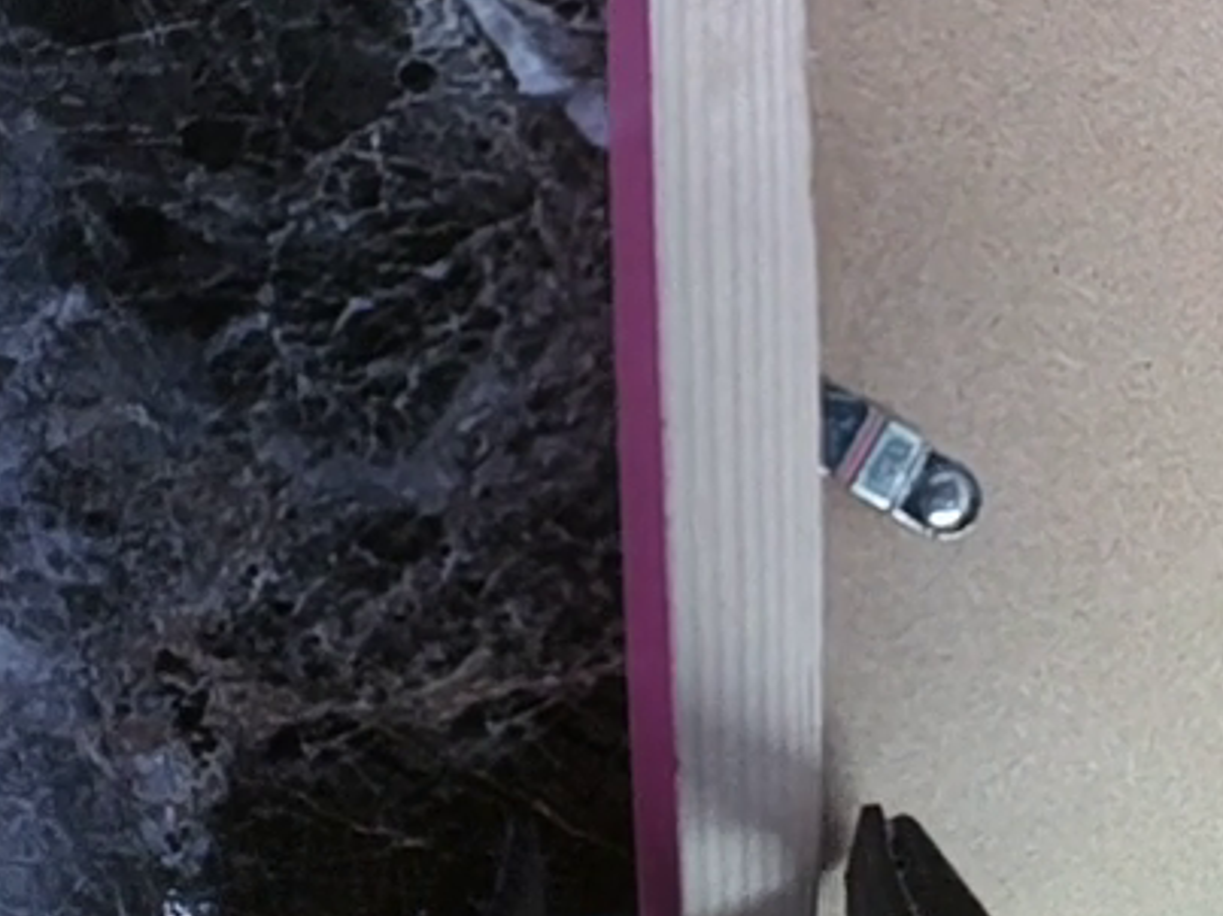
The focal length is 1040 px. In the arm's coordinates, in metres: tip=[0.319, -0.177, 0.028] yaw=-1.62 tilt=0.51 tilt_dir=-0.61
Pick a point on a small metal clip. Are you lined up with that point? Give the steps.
Small metal clip: at (878, 456)
Spot straight below the gripper: (674, 830)
Error right in the image ≈ 0.024 m
Error up in the image ≈ 0.039 m
Image right, in the arm's axes = (cos(yaw), sin(yaw)) = (cos(-1.62), sin(-1.62)) = (-0.049, -0.999)
Image up, in the arm's axes = (-sin(yaw), cos(yaw)) = (0.999, -0.049)
Move = error right × image right + error up × image up = 0.024 × (-0.049, -0.999) + 0.039 × (0.999, -0.049) = (0.038, -0.026) m
Goal = tip + move = (0.319, -0.177) + (0.038, -0.026) = (0.357, -0.203) m
Length of the move = √(0.038² + (-0.026)²) = 0.046 m
Lined up (within 0.02 m)? 0.046 ≥ 0.02, so no
